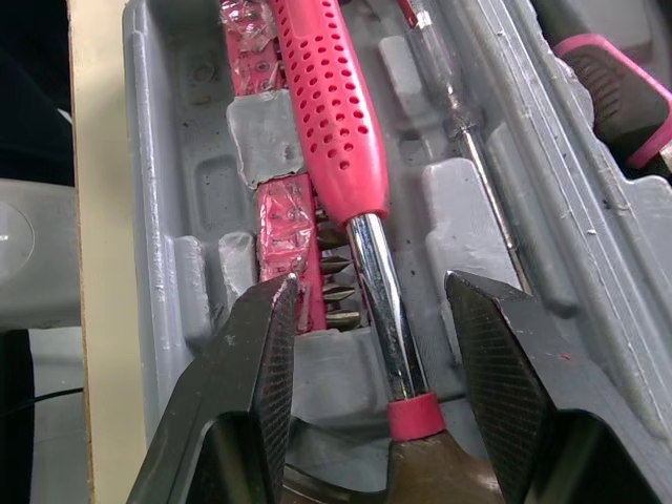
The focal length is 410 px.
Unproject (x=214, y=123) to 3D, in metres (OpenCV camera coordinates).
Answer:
(-0.046, -0.045, 0.145)

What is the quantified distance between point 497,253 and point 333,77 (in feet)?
0.222

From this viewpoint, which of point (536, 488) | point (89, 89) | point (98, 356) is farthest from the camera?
point (89, 89)

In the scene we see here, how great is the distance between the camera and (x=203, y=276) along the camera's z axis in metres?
0.116

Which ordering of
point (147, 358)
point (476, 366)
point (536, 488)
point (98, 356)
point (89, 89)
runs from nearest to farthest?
point (536, 488) < point (476, 366) < point (147, 358) < point (98, 356) < point (89, 89)

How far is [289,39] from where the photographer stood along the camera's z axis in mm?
129

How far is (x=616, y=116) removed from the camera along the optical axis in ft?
0.370

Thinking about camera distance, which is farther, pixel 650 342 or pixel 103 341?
pixel 103 341

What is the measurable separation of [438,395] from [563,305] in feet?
0.122

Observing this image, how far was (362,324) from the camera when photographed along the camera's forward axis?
110mm

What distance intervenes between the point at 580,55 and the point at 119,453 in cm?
18.5

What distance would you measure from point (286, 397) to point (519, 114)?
0.095 m

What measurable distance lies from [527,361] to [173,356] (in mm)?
88

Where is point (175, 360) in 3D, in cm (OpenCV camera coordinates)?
(-4.4, 2.9, 10.8)

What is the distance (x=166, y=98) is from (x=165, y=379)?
0.095 metres

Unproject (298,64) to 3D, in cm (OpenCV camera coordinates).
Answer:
(-1.3, -5.6, 12.4)

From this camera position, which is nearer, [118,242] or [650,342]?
[650,342]

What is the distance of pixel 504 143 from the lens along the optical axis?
11.2 centimetres

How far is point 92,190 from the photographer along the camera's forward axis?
6.16 inches

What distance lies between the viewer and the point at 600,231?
104mm

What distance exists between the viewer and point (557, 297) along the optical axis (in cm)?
9.9

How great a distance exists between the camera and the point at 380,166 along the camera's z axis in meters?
0.113

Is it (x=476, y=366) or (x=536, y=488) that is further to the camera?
(x=476, y=366)
